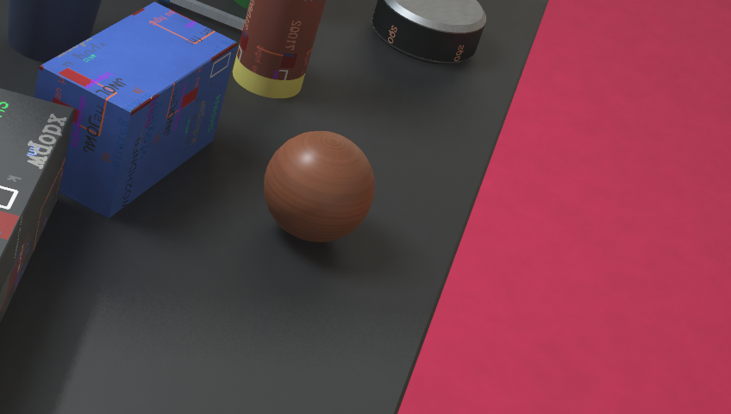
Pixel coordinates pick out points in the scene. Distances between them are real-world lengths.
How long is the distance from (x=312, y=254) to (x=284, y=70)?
0.177m

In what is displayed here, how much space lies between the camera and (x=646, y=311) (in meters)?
2.400

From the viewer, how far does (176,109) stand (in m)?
0.878

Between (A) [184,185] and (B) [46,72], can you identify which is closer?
(B) [46,72]

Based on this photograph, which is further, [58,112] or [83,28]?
[83,28]

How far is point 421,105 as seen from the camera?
1.073 meters

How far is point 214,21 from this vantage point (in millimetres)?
1085

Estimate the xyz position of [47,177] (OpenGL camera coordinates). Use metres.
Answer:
(-0.171, 0.016, -0.795)

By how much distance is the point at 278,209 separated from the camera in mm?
868

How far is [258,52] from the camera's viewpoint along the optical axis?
1.007 meters

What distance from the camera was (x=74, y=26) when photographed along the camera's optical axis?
0.971 m

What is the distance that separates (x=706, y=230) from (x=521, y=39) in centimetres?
154.5

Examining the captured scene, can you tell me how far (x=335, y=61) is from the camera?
1.092 m

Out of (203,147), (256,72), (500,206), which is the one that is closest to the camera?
(203,147)

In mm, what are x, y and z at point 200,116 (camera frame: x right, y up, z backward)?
(-103, 56, -919)

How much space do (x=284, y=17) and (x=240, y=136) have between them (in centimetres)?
8.6

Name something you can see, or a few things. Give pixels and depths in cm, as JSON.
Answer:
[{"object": "ball", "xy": [319, 186], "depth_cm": 85.4}]

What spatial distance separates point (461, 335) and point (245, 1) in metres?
1.172
